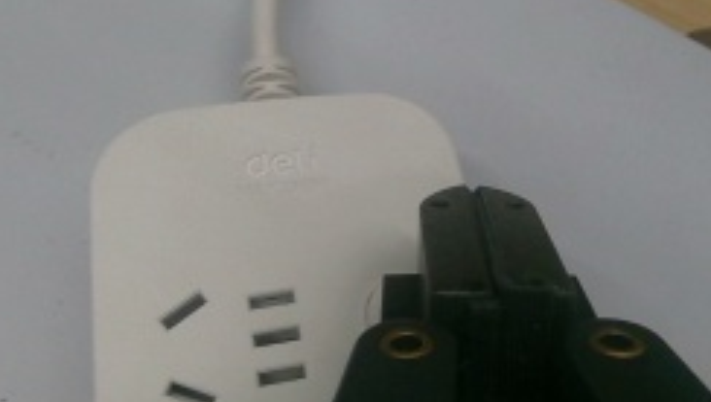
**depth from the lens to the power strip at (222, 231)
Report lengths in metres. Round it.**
about 0.11 metres

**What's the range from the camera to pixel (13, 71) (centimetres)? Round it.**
about 16 centimetres

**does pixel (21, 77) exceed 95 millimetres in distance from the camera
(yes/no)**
yes

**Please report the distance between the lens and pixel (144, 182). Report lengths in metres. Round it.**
about 0.11 metres

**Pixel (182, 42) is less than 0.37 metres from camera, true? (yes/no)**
yes

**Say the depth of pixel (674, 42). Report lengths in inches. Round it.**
about 7 inches

